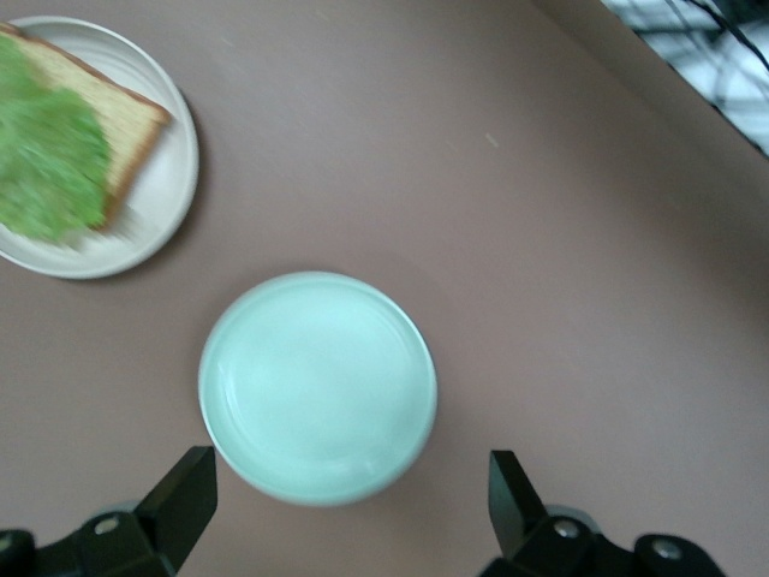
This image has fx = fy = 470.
Looking through the wrist camera, the vertical separation between the gripper's forward line and the lettuce is 14.3 cm up.
The fingertips would draw even with the lettuce after a forward move of 20.0 cm.
The approach depth from the fingertips to the mint green plate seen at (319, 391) is about 24.6 cm.
The left/right displacement of the lettuce relative to the tool tip is 23.6 cm to the left.
